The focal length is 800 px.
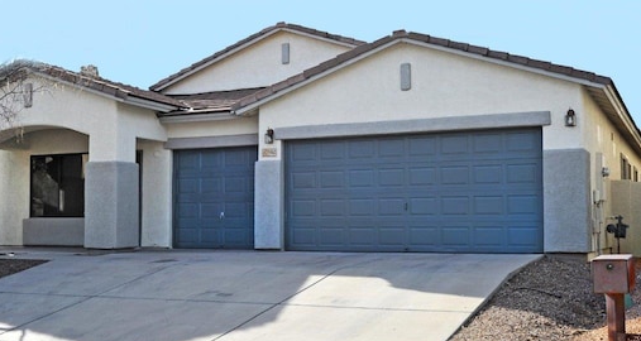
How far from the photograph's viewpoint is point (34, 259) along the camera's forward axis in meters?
15.9

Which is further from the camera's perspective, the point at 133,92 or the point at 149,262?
the point at 133,92

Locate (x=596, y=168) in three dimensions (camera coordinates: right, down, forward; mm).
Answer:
(5423, -36, 15951)

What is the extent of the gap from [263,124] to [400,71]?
3284 millimetres

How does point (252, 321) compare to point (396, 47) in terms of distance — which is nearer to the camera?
point (252, 321)

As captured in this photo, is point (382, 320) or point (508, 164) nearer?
point (382, 320)

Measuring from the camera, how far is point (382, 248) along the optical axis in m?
16.3

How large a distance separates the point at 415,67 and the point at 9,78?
25.4ft

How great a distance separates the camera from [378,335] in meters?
9.43

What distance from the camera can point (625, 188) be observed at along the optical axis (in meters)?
18.8

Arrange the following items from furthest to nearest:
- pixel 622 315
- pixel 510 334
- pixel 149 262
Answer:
pixel 149 262
pixel 510 334
pixel 622 315

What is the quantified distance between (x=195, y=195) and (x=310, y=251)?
3.69 metres

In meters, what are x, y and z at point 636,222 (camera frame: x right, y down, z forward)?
(7.38, 1.23, 18.94)

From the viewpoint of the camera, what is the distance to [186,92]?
2398cm

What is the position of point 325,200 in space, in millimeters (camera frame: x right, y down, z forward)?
(105, 627, 16894)

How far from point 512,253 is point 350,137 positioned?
403 cm

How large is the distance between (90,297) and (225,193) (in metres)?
6.69

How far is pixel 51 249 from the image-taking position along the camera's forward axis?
19416 mm

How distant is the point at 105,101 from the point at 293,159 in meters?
4.42

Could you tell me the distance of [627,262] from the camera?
19.3 feet

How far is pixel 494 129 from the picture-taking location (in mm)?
15541

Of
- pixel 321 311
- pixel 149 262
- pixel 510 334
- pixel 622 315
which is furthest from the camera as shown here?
pixel 149 262

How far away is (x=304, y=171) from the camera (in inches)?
677
